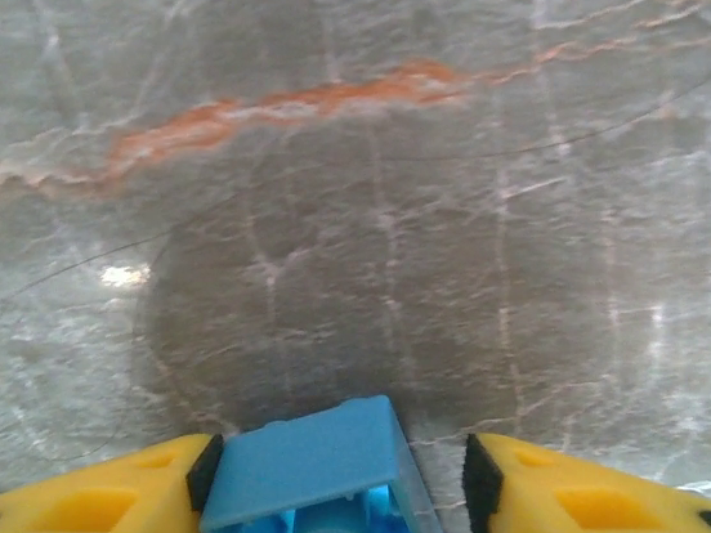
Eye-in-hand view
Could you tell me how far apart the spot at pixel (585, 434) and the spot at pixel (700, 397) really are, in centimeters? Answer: 2.2 cm
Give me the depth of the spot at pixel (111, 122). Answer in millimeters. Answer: 74 mm
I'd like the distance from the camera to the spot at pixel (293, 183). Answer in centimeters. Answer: 7.8 cm
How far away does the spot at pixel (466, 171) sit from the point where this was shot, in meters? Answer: 0.078 m
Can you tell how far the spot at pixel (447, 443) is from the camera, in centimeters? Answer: 9.9 cm
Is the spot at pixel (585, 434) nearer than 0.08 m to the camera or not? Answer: No
